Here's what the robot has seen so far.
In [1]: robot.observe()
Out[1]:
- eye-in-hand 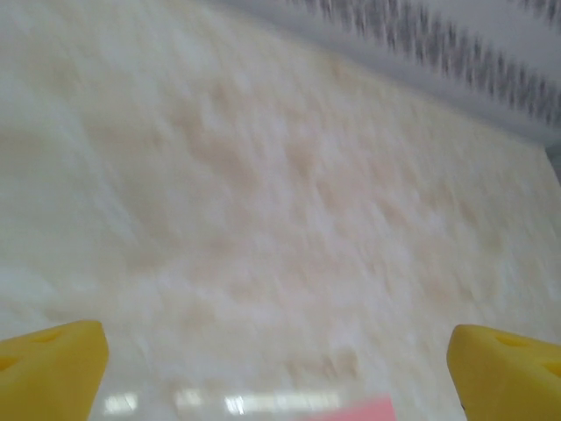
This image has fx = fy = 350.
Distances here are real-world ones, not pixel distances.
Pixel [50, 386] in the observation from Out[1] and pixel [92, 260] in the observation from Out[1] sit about 20.3 cm from each other.
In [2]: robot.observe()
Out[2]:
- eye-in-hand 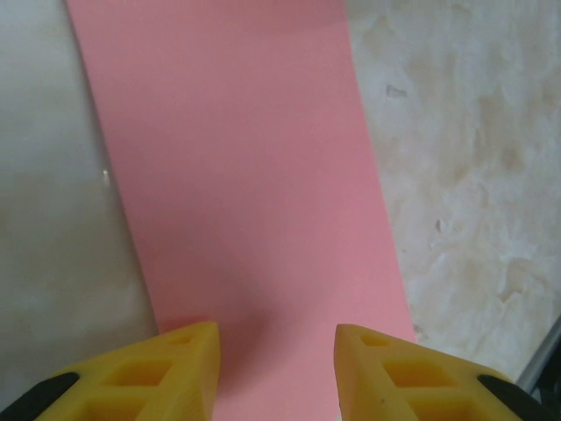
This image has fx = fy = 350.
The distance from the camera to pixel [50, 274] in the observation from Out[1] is 24.0 cm.
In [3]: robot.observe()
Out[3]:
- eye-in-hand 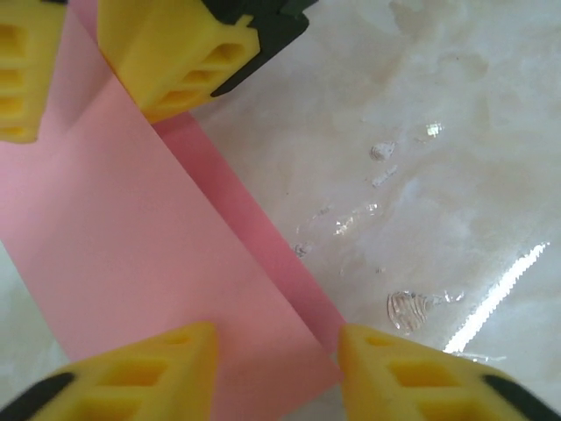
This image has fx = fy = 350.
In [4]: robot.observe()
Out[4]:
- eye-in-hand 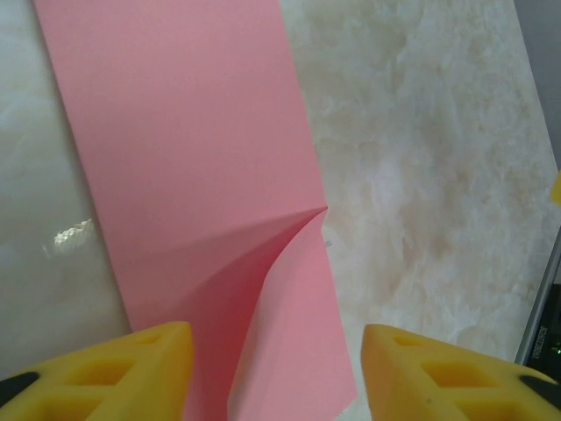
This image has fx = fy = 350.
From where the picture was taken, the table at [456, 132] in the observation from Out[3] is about 12.5 cm away.
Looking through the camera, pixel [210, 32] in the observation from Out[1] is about 41.8 cm away.
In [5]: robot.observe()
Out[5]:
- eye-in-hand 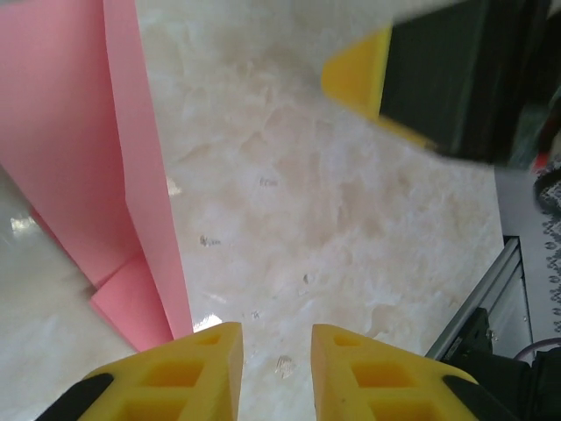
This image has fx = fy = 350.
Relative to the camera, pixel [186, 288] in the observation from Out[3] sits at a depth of 10.2 cm.
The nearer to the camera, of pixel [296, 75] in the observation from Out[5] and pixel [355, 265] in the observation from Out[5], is pixel [296, 75] in the observation from Out[5].
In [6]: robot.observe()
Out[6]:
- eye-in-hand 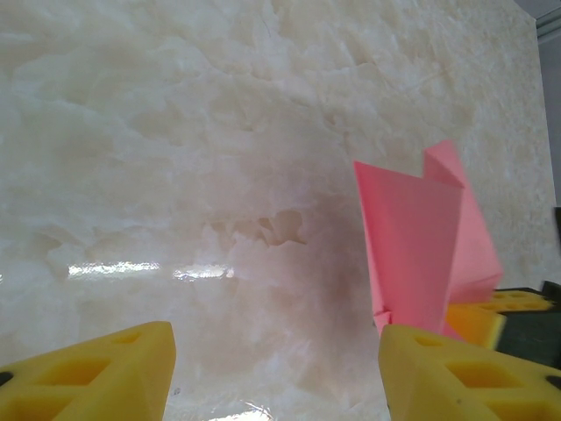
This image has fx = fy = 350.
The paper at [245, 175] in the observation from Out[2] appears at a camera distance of 11.1 cm.
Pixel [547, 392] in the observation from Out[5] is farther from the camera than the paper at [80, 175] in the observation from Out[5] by 13.4 cm.
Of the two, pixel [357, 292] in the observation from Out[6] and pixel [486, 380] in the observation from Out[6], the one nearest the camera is pixel [486, 380] in the observation from Out[6].
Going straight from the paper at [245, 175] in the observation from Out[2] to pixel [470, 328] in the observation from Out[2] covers 17.0 cm.
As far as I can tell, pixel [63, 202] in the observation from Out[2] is 8.4 cm from the camera.
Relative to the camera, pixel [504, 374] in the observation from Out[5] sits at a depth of 31.6 cm.
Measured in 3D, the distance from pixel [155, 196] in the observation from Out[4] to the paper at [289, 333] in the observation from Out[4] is 8.2 cm.
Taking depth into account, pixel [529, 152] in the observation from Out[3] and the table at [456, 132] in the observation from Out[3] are 2.6 cm apart.
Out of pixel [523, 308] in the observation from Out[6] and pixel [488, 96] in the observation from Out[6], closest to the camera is pixel [523, 308] in the observation from Out[6].
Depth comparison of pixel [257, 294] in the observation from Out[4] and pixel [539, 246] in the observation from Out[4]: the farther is pixel [539, 246] in the observation from Out[4].
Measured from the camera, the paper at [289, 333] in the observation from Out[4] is 15.1 cm away.
